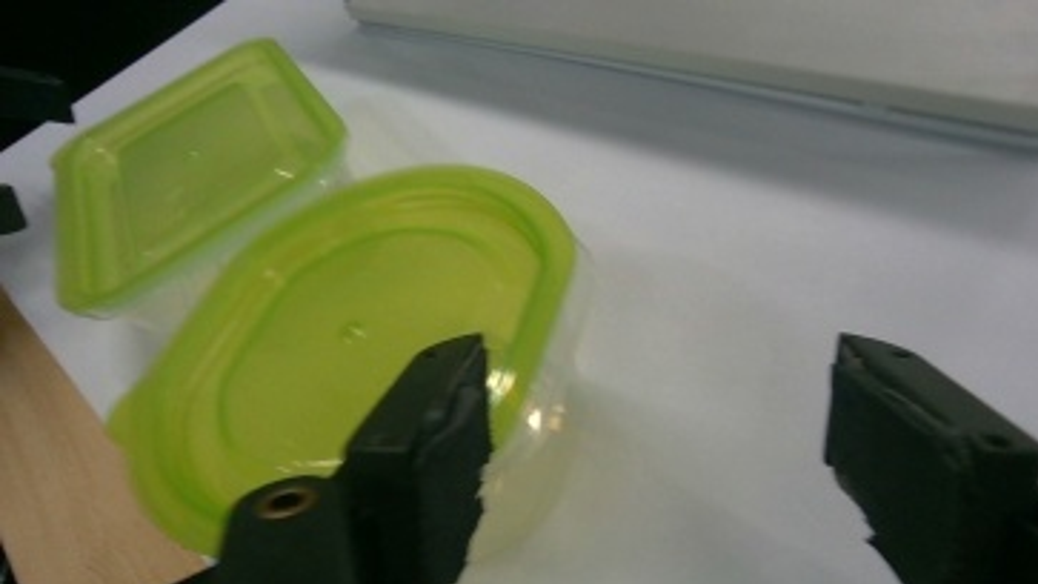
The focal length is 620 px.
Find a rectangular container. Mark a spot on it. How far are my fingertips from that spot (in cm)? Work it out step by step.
Where the fingertips would meet: pixel (654, 379), depth ≈ 11.2 cm
Rectangular container: pixel (184, 158), depth ≈ 24.9 cm
Ahead = object depth − fingertip depth = 24.9 − 11.2 = 13.7 cm
Right of the fingertips ≈ -17.8 cm
Down from the fingertips ≈ -8.1 cm
Total distance = √(ahead² + right² + down²) = √(13.7² + (-17.8)² + (-8.1)²) = 23.9 cm
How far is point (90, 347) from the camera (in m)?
0.27
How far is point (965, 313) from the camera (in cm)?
17.1
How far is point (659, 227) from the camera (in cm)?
22.1
